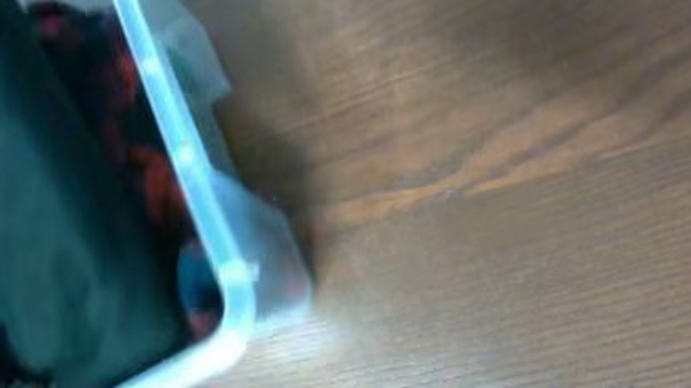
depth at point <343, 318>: 34.2 cm
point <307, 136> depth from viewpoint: 37.3 cm
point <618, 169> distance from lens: 31.0 cm
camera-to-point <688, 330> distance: 28.5 cm
